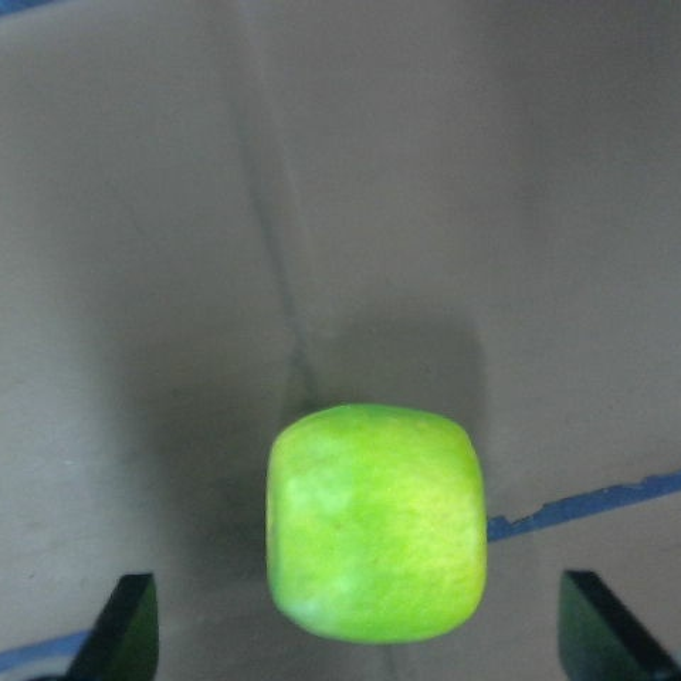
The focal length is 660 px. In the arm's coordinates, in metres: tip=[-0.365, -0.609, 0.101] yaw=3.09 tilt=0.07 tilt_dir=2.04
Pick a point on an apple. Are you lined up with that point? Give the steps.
Apple: pixel (378, 510)
Going straight down, the gripper lands at: (347, 512)
Offset right in the image ≈ 0.010 m
Offset up in the image ≈ 0.001 m
Image right, in the arm's axes = (cos(yaw), sin(yaw)) = (cos(3.09), sin(3.09)) = (-0.999, 0.052)
Image up, in the arm's axes = (-sin(yaw), cos(yaw)) = (-0.052, -0.999)
Move = offset right × image right + offset up × image up = 0.010 × (-0.999, 0.052) + 0.001 × (-0.052, -0.999) = (-0.010, 0.000) m
New position = tip + move = (-0.365, -0.609) + (-0.010, 0.000) = (-0.375, -0.609) m
Length of the move = √((-0.010)² + 0.000²) = 0.010 m
Lined up (within 0.02 m)? 0.010 < 0.02, so yes
